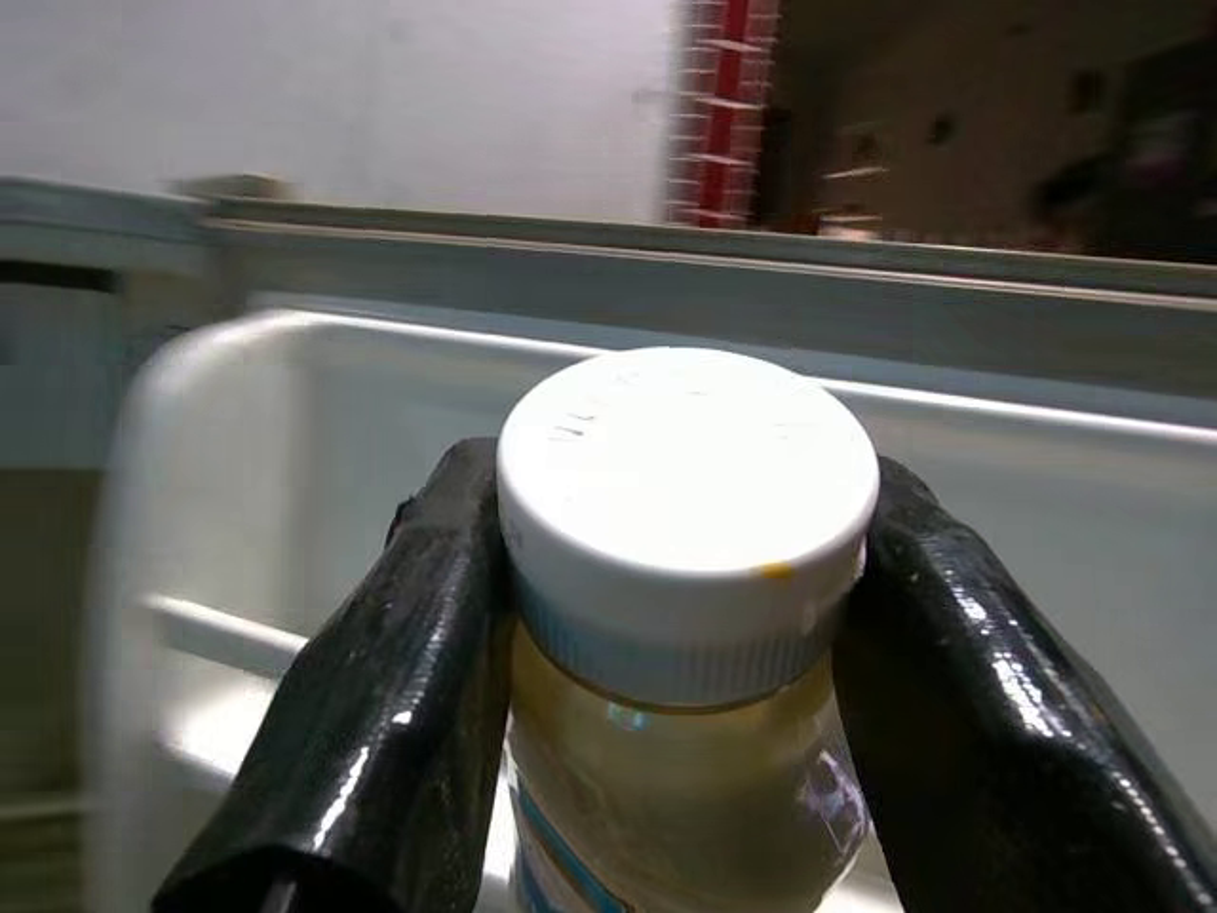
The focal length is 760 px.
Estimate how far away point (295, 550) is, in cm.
26.2
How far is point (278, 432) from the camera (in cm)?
25.3
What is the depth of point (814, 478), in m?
0.070
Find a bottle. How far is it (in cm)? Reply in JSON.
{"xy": [674, 626], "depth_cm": 6.3}
